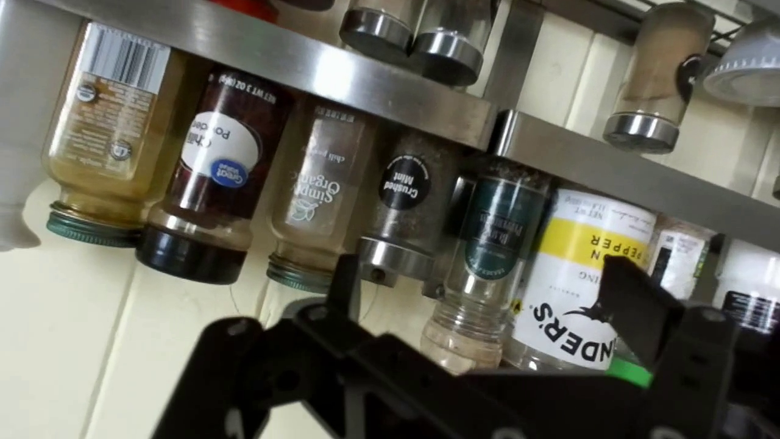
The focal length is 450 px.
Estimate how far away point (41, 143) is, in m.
0.222
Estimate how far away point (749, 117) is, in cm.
34.2
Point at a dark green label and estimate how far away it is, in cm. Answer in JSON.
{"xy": [504, 208], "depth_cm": 25.5}
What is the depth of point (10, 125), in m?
0.207
